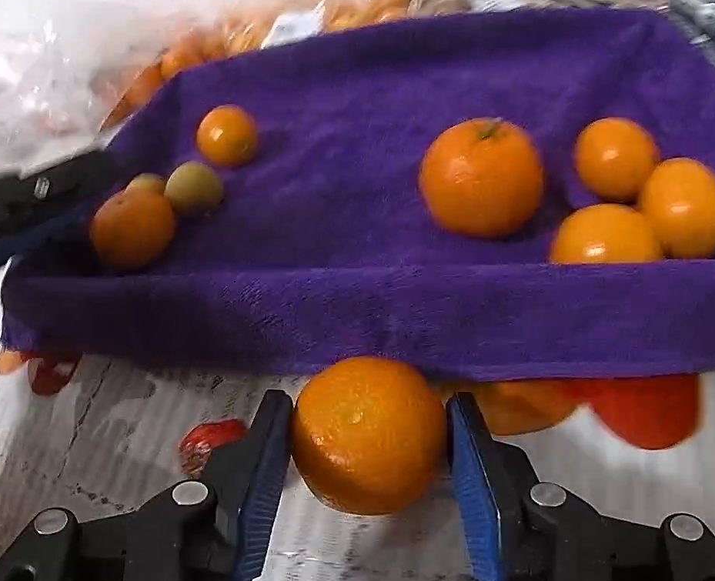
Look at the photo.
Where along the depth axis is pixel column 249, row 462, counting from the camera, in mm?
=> 89 mm
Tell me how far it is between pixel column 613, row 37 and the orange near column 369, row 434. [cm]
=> 24.3 cm
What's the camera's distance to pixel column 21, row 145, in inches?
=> 13.1 in
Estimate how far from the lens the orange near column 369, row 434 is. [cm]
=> 10.2 cm
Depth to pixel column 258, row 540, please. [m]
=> 0.078 m
